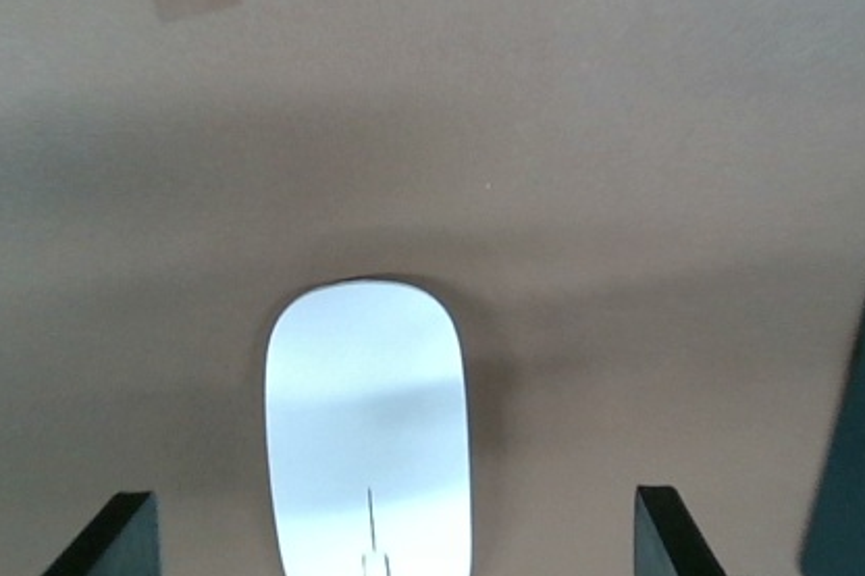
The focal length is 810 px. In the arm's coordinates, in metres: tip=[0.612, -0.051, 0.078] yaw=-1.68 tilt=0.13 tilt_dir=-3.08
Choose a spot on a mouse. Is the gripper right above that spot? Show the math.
Mouse: pixel (367, 452)
Where the gripper would land: (409, 365)
Error right in the image ≈ -0.012 m
Error up in the image ≈ -0.024 m
Image right, in the arm's axes = (cos(yaw), sin(yaw)) = (cos(-1.68), sin(-1.68)) = (-0.109, -0.994)
Image up, in the arm's axes = (-sin(yaw), cos(yaw)) = (0.994, -0.109)
Move = error right × image right + error up × image up = -0.012 × (-0.109, -0.994) + (-0.024) × (0.994, -0.109) = (-0.023, 0.015) m
New position = tip + move = (0.612, -0.051) + (-0.023, 0.015) = (0.589, -0.036) m
Distance to move = √((-0.023)² + 0.015²) = 0.027 m
Lined up (within 0.02 m)? 0.027 ≥ 0.02, so no
